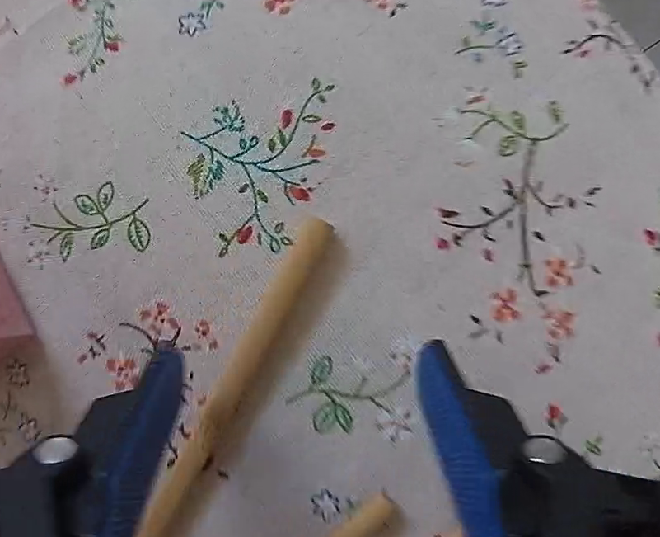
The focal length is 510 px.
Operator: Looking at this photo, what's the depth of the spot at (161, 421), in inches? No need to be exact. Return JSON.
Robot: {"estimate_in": 4}
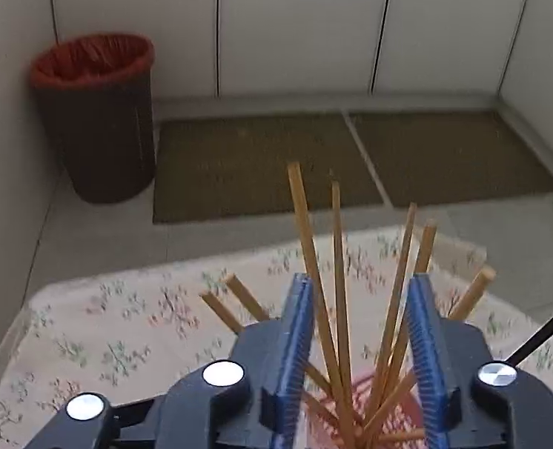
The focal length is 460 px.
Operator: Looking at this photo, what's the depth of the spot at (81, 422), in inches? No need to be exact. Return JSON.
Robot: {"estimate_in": 3}
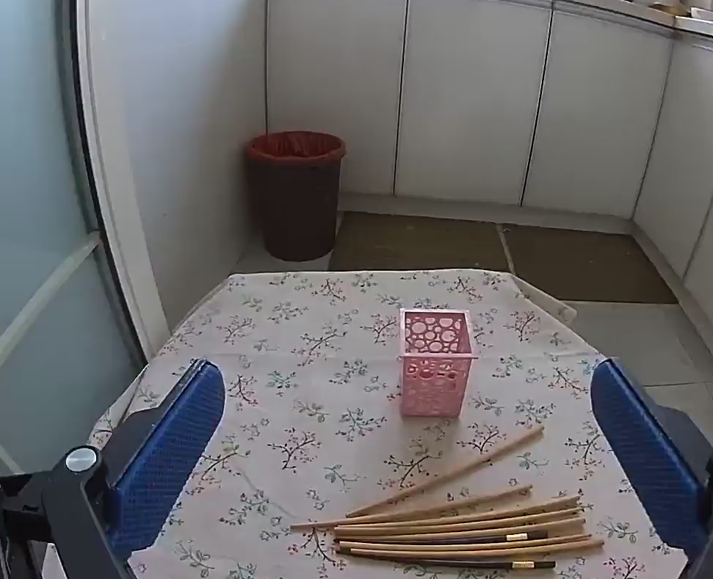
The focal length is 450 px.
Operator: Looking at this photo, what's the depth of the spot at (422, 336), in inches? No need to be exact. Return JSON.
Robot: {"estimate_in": 20}
